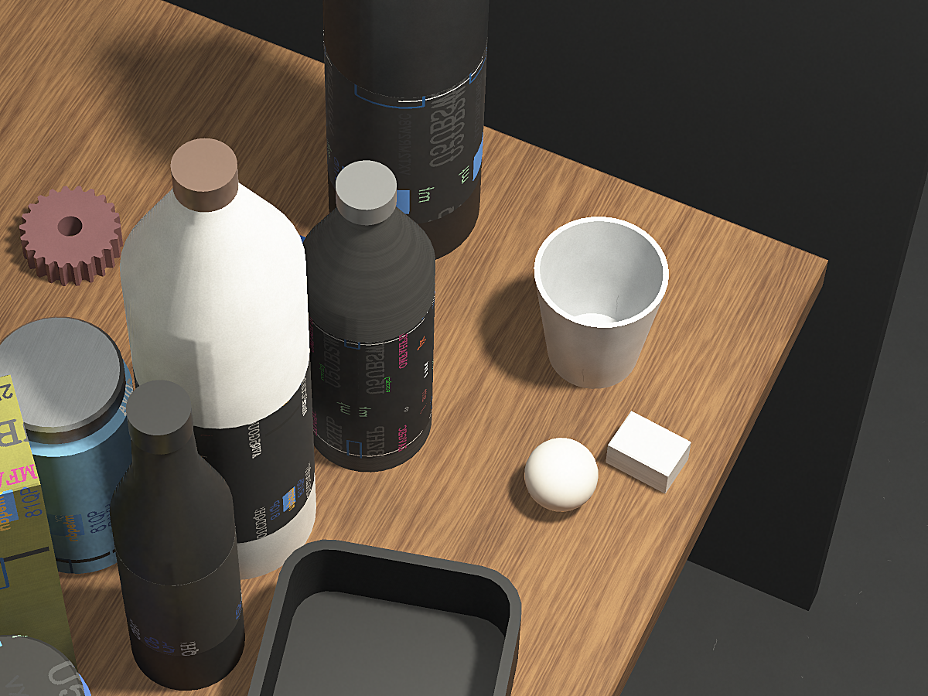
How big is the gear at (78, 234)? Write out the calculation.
True size ≈ 5.6 cm
Edge pixels: (21, 242), (120, 229)
Apparent size = √((120 − 21)² + (242 − 229)²) = 100 px
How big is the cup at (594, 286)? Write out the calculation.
True size ≈ 9.4 cm
Edge pixels: (559, 374), (622, 220)
Apparent size = √((622 − 559)² + (374 − 220)²) = 166 px
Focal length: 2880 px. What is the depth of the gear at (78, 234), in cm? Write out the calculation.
Distance = focal length × true size / apparent size = 2880 × 5.6 / 100 = 161.3 cm
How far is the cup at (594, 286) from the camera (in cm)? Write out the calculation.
Distance = focal length × true size / apparent size = 2880 × 9.4 / 166 = 163.1 cm
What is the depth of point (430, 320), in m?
1.487
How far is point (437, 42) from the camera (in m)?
1.484
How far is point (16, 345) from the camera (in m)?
1.437
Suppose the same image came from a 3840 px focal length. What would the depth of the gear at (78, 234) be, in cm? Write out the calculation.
Distance = focal length × true size / apparent size = 3840 × 5.6 / 100 = 215.0 cm
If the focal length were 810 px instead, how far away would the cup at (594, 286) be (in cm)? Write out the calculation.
Distance = focal length × true size / apparent size = 810 × 9.4 / 166 = 45.9 cm
